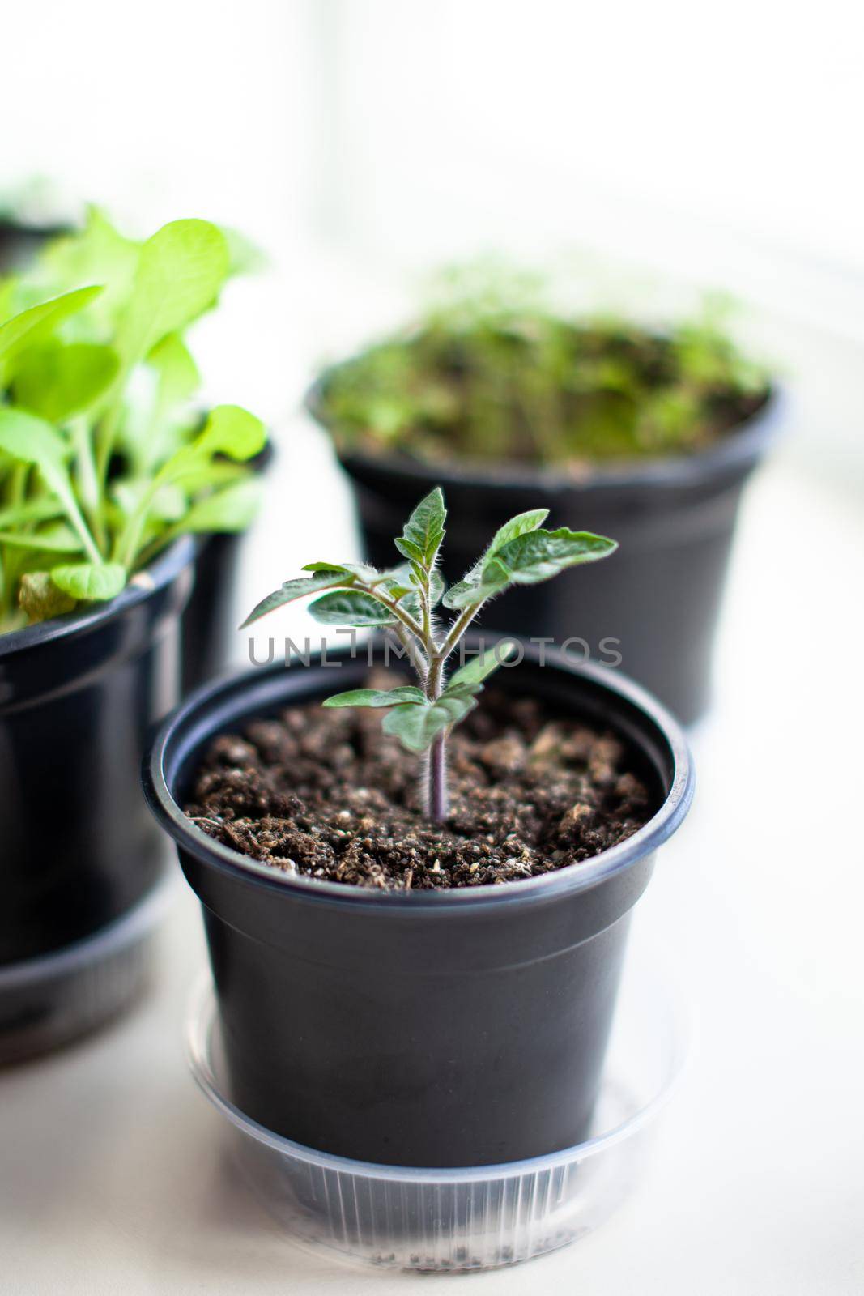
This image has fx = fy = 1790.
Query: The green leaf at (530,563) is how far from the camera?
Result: 34.3 cm
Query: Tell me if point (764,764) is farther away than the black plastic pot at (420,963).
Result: yes
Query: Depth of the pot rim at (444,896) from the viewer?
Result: 33.8 cm
